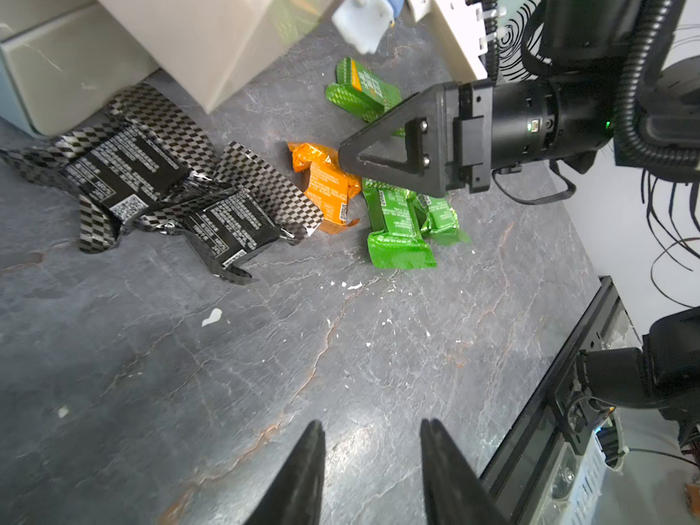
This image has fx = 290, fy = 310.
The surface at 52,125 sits 5.8 inches from the camera.
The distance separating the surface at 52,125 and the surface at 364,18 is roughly 5.9 inches.
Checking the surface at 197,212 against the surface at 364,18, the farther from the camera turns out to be the surface at 197,212.
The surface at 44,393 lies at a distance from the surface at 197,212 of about 3.7 inches.
